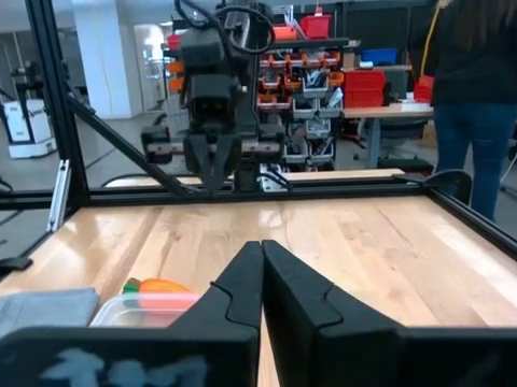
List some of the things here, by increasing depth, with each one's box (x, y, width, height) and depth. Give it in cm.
clear plastic container: [90, 292, 110, 36]; 36.6 cm
orange storage bin: [274, 26, 23, 15]; 202.5 cm
gray storage bin: [318, 100, 26, 18]; 202.9 cm
gray storage bin: [303, 77, 26, 22]; 203.5 cm
red storage bin: [301, 8, 30, 32]; 204.0 cm
orange storage bin: [284, 75, 19, 15]; 206.0 cm
orange storage bin: [327, 72, 18, 15]; 207.1 cm
gray storage bin: [292, 99, 27, 20]; 208.2 cm
gray storage bin: [305, 119, 27, 21]; 215.3 cm
red storage bin: [344, 70, 42, 22]; 219.5 cm
red storage bin: [344, 89, 39, 20]; 223.2 cm
gray storage bin: [309, 141, 26, 23]; 223.3 cm
blue storage bin: [361, 48, 38, 18]; 346.9 cm

